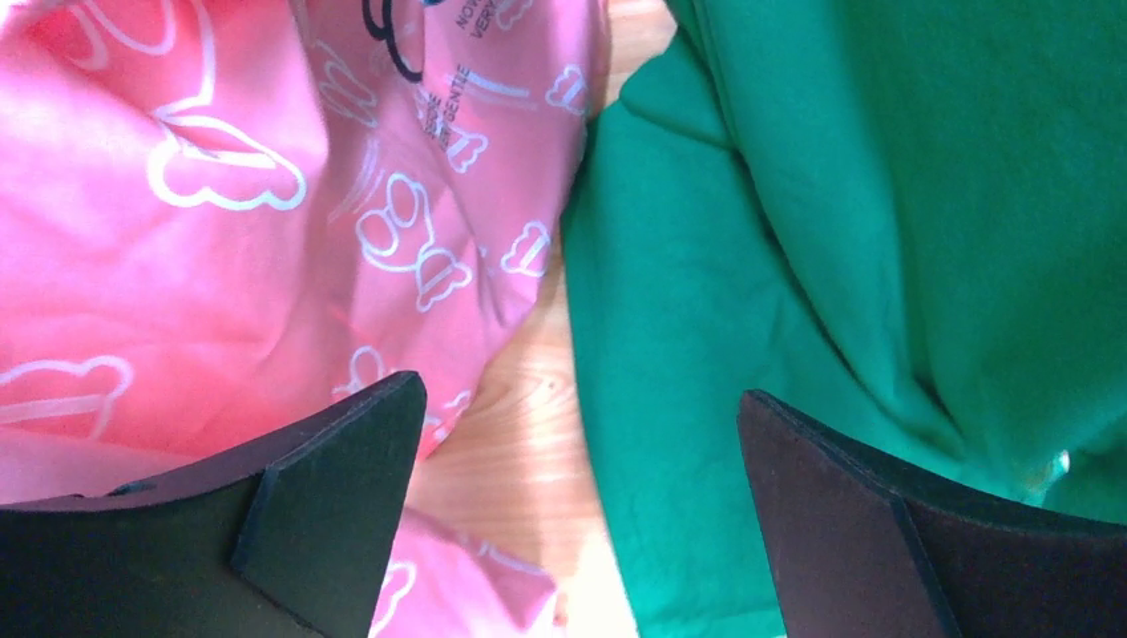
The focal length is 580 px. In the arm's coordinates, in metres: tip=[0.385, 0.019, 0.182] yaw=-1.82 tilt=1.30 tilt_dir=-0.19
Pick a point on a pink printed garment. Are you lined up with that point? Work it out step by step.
Pink printed garment: at (291, 162)
Where the gripper would land if lowered straight down: (641, 490)
Offset right in the image: about -0.057 m
Offset up in the image: about 0.044 m
Image right, in the arm's axes = (cos(yaw), sin(yaw)) = (cos(-1.82), sin(-1.82)) = (-0.247, -0.969)
Image up, in the arm's axes = (-sin(yaw), cos(yaw)) = (0.969, -0.247)
Move = offset right * image right + offset up * image up = -0.057 * (-0.247, -0.969) + 0.044 * (0.969, -0.247) = (0.057, 0.044) m
Goal = tip + move = (0.385, 0.019) + (0.057, 0.044) = (0.442, 0.063) m
Length of the move = sqrt(0.057^2 + 0.044^2) = 0.072 m
Lined up (within 0.02 m)? 0.072 >= 0.02, so no
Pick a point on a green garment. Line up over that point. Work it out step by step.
Green garment: at (847, 218)
Where the gripper would land if lowered straight down: (641, 490)
Offset right in the image: about 0.097 m
Offset up in the image: about 0.093 m
Image right, in the arm's axes = (cos(yaw), sin(yaw)) = (cos(-1.82), sin(-1.82)) = (-0.247, -0.969)
Image up, in the arm's axes = (-sin(yaw), cos(yaw)) = (0.969, -0.247)
Move = offset right * image right + offset up * image up = 0.097 * (-0.247, -0.969) + 0.093 * (0.969, -0.247) = (0.066, -0.117) m
Goal = tip + move = (0.385, 0.019) + (0.066, -0.117) = (0.451, -0.098) m
Length of the move = sqrt(0.066^2 + (-0.117)^2) = 0.134 m
Lined up before moving (within 0.02 m)? 0.134 >= 0.02, so no
